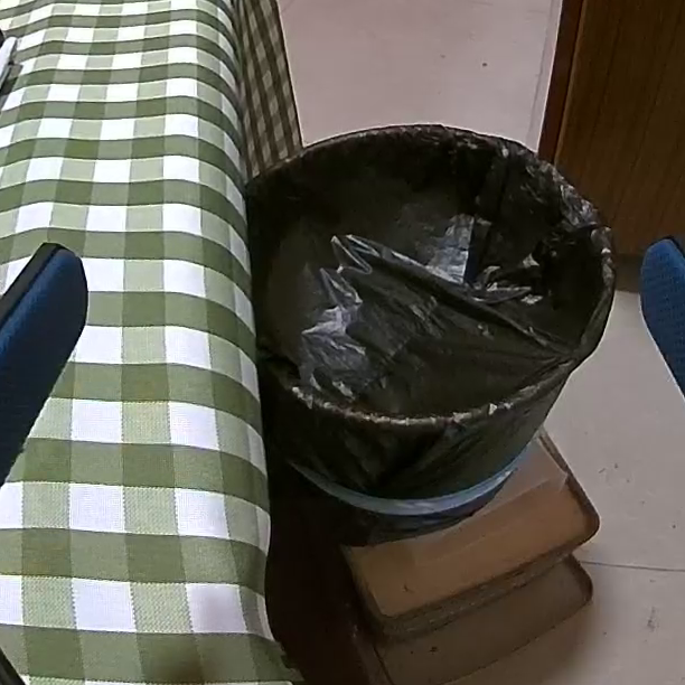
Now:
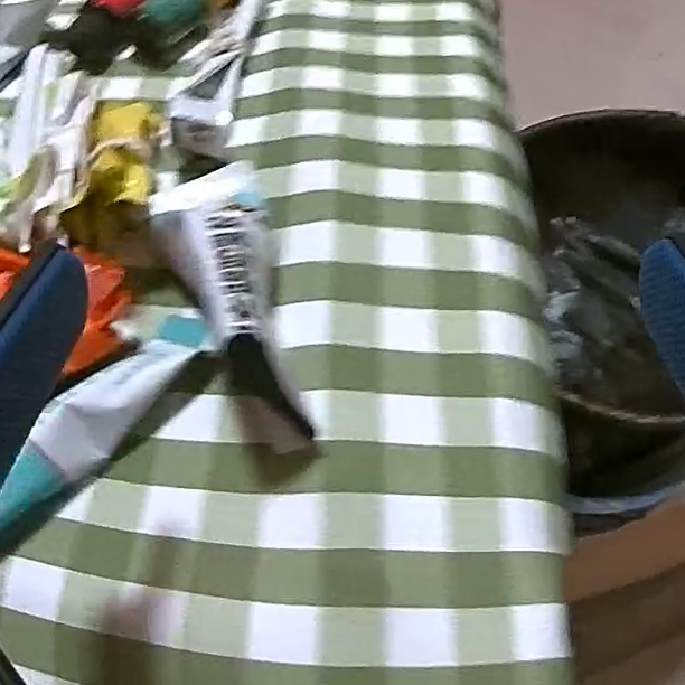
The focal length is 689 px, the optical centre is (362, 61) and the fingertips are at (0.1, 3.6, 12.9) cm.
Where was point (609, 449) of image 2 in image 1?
[389, 451]
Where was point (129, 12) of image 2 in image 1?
out of view
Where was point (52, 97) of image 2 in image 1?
out of view
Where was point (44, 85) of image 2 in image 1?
out of view
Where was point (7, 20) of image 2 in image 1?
out of view
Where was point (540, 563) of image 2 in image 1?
[213, 547]
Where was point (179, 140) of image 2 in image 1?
out of view
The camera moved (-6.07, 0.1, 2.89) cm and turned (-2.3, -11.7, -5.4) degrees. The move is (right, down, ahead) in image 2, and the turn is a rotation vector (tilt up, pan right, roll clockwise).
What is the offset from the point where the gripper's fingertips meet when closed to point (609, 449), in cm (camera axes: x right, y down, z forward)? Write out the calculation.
Match in image 1: (389, 451)
Lens distortion: too large to triangulate
Depth: about 26.9 cm
Right of the camera: about 11.5 cm
Down from the camera: about 18.1 cm
From the fingertips = (right, down, depth) - fingertips = (11.5, 18.1, 26.9) - (0.1, 3.6, 12.9) = (11.4, 14.5, 14.0) cm
If I closed now, would that point be between the fingertips? no
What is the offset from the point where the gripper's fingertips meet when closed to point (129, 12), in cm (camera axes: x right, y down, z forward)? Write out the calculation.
Match in image 1: out of view, so can't triangulate
Depth: about 28.8 cm
Right of the camera: about -10.2 cm
Down from the camera: about -2.1 cm
From the fingertips = (right, down, depth) - fingertips = (-10.2, -2.1, 28.8) - (0.1, 3.6, 12.9) = (-10.3, -5.7, 15.9) cm
If I closed now, would that point be between the fingertips? no
